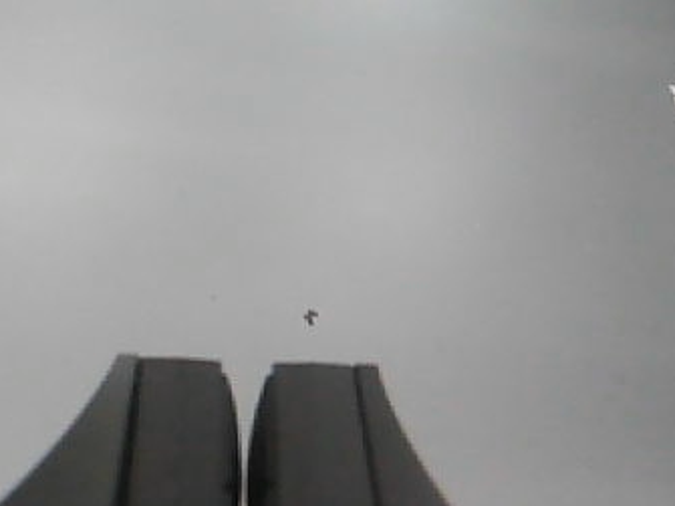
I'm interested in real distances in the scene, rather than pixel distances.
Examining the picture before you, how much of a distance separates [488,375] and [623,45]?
92.7 cm

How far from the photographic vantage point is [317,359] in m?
1.27

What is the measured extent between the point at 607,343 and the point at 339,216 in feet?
1.36

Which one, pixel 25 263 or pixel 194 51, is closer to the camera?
pixel 25 263

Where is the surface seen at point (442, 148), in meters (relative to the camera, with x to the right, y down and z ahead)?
(0.169, -0.171, 1.648)

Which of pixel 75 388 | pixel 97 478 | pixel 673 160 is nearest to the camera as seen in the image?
pixel 97 478

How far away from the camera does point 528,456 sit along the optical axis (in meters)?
1.30

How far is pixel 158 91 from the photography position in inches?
60.46

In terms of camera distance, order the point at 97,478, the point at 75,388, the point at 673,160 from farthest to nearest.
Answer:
the point at 673,160
the point at 75,388
the point at 97,478

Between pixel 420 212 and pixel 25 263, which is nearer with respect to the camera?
pixel 25 263

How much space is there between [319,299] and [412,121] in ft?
1.44

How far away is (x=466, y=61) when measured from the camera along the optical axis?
1.83 m

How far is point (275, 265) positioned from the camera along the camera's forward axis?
1374 millimetres

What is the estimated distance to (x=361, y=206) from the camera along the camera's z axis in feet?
4.88

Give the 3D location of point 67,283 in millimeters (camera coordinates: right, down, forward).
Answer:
(-342, 39, 1238)

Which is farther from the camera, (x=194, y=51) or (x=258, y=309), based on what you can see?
(x=194, y=51)

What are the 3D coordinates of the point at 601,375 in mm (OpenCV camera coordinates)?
(355, 166, 1427)

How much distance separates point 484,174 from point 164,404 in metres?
1.54

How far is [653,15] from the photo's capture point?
210.9cm

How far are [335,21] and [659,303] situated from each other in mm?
723

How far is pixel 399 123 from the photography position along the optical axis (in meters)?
1.65

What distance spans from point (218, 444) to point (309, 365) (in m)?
0.02

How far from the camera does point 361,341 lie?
1.32m
